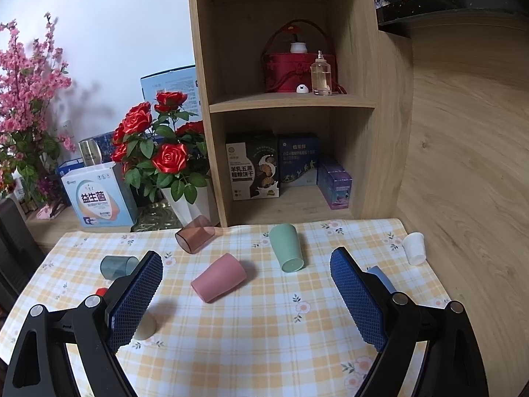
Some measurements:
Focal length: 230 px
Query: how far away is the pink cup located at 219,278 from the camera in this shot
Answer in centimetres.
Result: 43.6 centimetres
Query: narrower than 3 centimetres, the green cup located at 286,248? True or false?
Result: False
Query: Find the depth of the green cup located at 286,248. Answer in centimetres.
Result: 49.6 centimetres
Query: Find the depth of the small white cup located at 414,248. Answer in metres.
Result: 0.432 metres
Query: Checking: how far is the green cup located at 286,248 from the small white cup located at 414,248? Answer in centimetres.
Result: 32.9 centimetres
